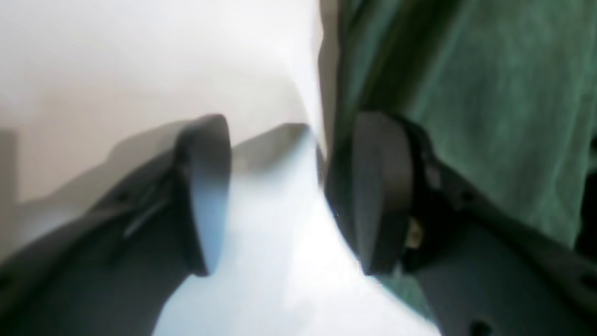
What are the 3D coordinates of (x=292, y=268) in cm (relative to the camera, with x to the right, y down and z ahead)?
(-0.2, 3.4, 13.0)

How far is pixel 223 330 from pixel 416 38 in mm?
113

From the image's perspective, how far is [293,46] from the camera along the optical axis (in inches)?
4.69

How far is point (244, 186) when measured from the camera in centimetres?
12.0

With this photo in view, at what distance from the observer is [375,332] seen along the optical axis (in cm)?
14.5

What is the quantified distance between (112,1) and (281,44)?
0.157 ft

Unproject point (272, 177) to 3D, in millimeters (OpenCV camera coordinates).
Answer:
(-8, 3, 123)

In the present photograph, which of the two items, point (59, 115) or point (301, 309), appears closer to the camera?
point (59, 115)

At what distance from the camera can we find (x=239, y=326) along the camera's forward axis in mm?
125

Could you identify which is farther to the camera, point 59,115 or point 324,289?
point 324,289

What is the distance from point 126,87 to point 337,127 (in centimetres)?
6.6

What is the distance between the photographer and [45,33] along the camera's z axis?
0.095 m

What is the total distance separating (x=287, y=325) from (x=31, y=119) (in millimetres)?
99

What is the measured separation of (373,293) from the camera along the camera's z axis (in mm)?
143

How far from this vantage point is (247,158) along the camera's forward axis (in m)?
0.119

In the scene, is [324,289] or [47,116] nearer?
[47,116]

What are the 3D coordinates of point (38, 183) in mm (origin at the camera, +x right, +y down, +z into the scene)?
(-68, 4, 99)

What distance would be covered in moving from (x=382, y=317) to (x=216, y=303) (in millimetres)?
64

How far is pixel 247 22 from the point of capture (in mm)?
113

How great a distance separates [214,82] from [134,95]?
0.022m

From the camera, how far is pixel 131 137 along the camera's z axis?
105mm
